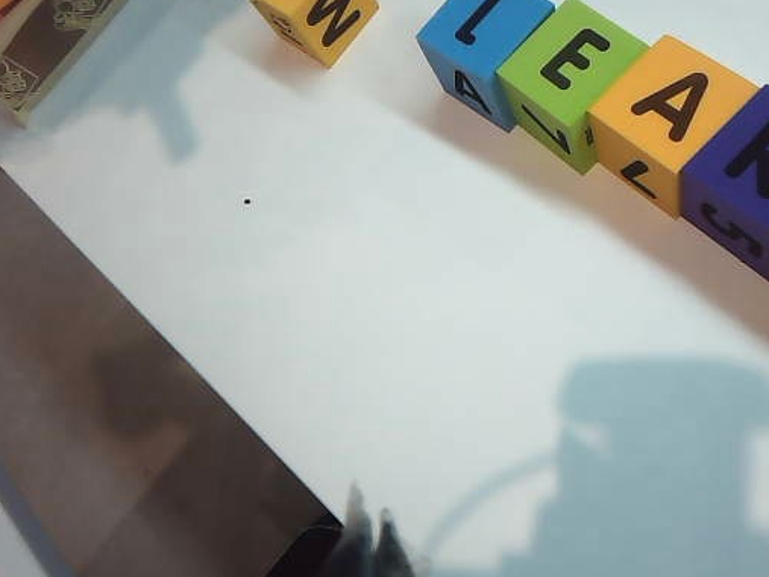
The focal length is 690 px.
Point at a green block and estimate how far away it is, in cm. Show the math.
Pixel: (578, 50)
Edge pixels: (532, 134), (616, 24)
Apparent size = √((616 - 532)² + (134 - 24)²) = 138 px
True size ≈ 6.5 cm
Distance = focal length · true size / apparent size = 690 · 6.5 / 138 = 32.5 cm
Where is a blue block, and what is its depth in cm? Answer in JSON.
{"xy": [487, 17], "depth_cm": 33.8}
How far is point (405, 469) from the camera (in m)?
0.332
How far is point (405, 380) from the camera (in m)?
0.346
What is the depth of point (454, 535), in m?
0.315
